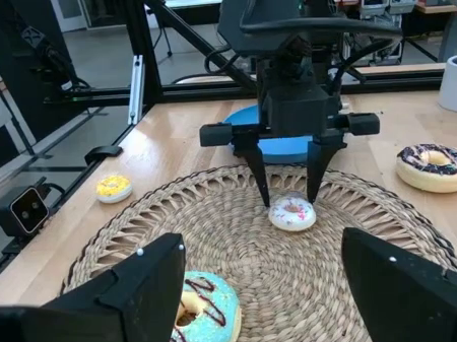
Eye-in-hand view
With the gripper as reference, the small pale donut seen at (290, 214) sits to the right.
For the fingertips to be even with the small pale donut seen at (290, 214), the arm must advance 21.3 centimetres.
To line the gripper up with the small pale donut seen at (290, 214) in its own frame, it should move 4.6 centimetres right and 8.9 centimetres down.
